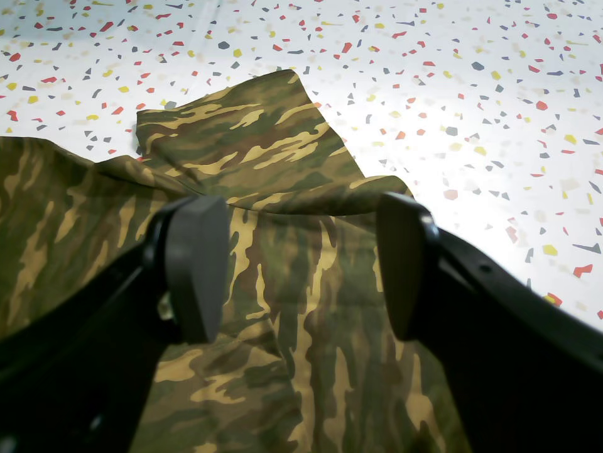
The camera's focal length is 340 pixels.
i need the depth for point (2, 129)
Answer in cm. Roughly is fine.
36 centimeters
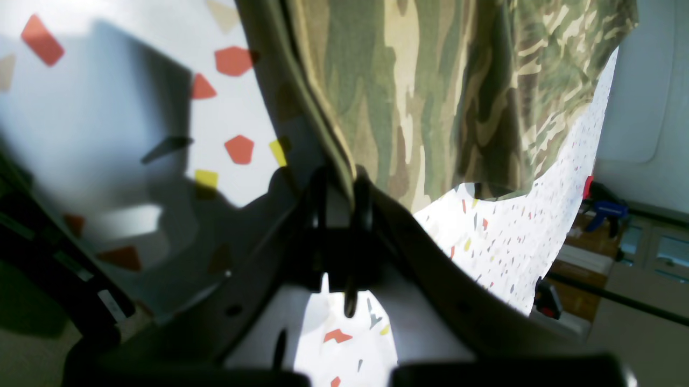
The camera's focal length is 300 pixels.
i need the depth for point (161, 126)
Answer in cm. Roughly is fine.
9 centimeters
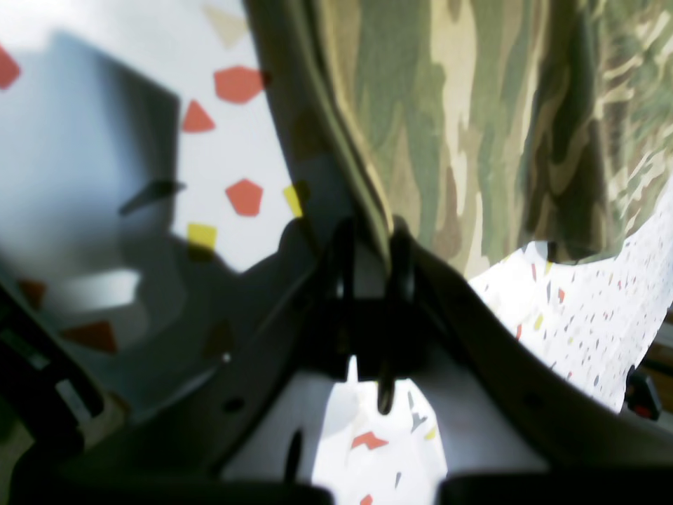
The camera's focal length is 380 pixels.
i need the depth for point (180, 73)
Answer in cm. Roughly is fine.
9 centimeters
